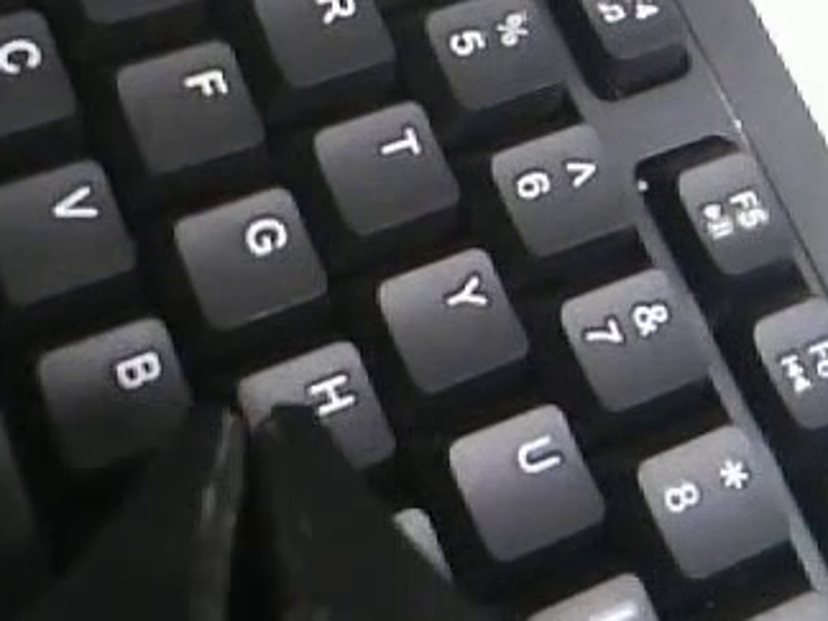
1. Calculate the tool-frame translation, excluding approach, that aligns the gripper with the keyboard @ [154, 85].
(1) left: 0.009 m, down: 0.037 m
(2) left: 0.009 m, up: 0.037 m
(2) left: 0.009 m, up: 0.037 m
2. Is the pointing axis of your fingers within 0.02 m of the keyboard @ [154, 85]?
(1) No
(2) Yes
(1) No
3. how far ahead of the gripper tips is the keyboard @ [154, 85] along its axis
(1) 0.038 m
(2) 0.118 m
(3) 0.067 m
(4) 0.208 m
(1) 0.038 m
